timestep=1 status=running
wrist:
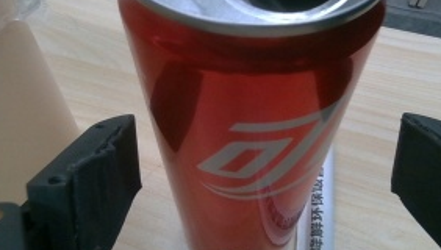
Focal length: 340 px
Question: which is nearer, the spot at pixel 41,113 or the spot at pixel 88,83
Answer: spot at pixel 41,113

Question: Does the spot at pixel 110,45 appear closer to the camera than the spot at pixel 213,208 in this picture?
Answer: No

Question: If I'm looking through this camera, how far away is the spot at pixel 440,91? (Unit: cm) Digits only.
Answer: 23.5

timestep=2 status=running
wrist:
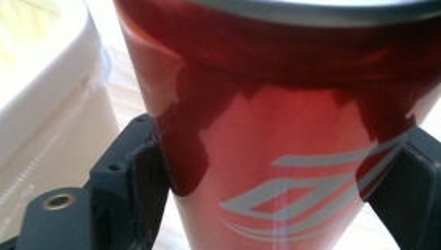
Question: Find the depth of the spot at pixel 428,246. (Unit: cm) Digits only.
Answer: 7.2

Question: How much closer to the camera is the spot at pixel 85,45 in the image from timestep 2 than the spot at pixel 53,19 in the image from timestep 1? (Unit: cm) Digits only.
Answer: 16.8

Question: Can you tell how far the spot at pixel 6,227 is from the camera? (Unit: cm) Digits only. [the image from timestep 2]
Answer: 11.4

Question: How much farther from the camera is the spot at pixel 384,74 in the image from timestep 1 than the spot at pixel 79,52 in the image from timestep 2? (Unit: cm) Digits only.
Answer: 12.8

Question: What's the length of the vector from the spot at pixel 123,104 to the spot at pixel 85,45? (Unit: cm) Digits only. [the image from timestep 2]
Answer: 17.3

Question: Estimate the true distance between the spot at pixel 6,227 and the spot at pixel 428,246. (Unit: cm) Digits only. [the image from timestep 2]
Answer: 12.1

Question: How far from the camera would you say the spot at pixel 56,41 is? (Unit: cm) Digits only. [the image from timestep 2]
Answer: 11.2

